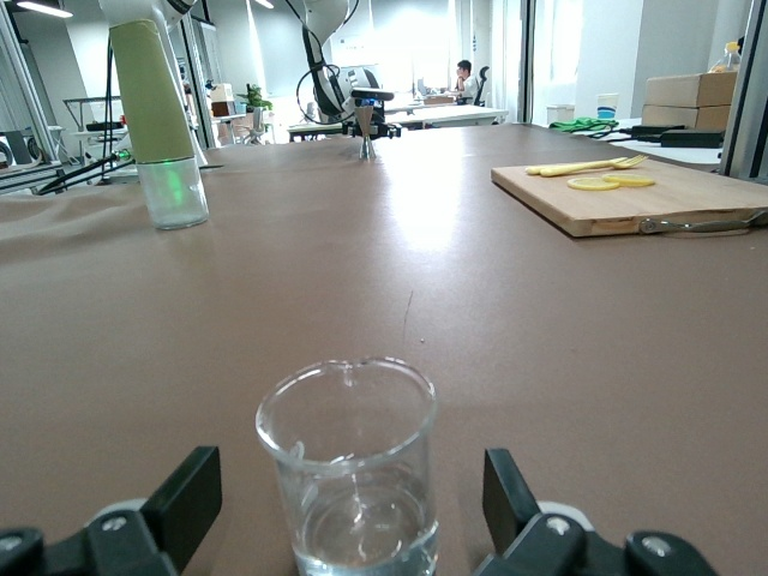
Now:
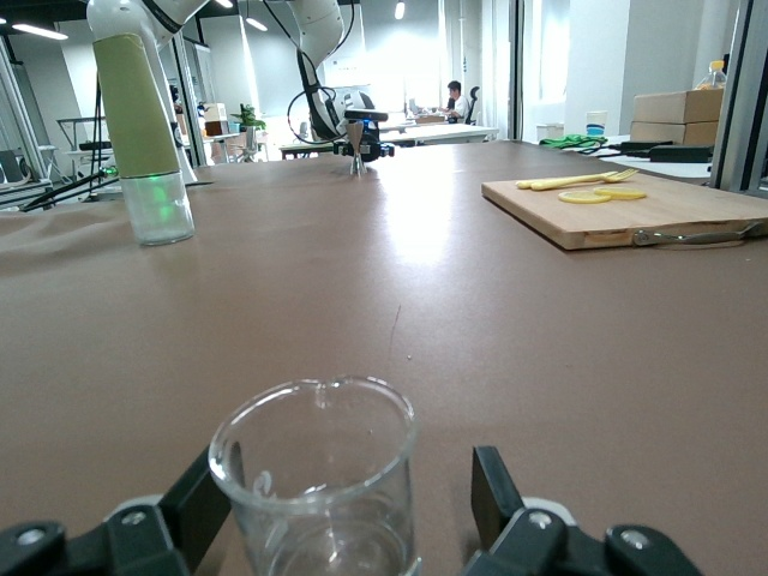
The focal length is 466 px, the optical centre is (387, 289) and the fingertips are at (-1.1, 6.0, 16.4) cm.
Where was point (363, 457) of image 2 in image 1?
[386, 431]
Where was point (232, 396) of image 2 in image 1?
[254, 377]
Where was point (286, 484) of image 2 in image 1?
[318, 452]
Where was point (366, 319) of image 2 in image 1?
[380, 304]
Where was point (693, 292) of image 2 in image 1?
[696, 279]
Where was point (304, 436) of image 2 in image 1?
[333, 410]
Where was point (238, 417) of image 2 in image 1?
[278, 392]
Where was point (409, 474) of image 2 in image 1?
[428, 447]
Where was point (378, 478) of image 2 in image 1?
[401, 448]
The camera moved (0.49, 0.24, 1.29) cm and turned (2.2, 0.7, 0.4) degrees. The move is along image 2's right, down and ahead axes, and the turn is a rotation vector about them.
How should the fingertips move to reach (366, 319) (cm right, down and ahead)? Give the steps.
In image 1: (380, 304)
Lens distortion: small
With the camera's turn undone = (380, 304) rotated by (-2.2, -0.7, -0.4) degrees = (374, 322)
Disparity in x = 374 - 366 = 8 px, too small to triangulate
Depth by eye ≈ 31.1 cm
Right of the camera = (x - centre x) * depth / focal length = (366 - 387) * 31.1 / 466 = -1.4 cm
Down from the camera = (y - centre y) * depth / focal length = (319 - 289) * 31.1 / 466 = 2.0 cm
From the fingertips = (right, down, depth) - fingertips = (-1.4, 2.0, 31.1) - (-1.1, 6.0, 16.4) = (-0.3, -4.0, 14.7) cm
If I closed now, would that point be between the fingertips? no
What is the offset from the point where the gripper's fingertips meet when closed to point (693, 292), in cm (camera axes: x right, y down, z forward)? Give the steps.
In image 1: (696, 279)
Lens distortion: small
With the camera's turn undone = (696, 279) rotated by (-2.2, -0.7, -0.4) degrees = (688, 295)
Disparity in x = 688 - 693 = -5 px, too small to triangulate
Depth by eye ≈ 31.1 cm
Right of the camera ≈ 20.7 cm
Down from the camera ≈ 0.2 cm
From the fingertips = (right, down, depth) - fingertips = (20.7, 0.2, 31.1) - (-1.1, 6.0, 16.4) = (21.8, -5.8, 14.7) cm
If I closed now, would that point be between the fingertips? no
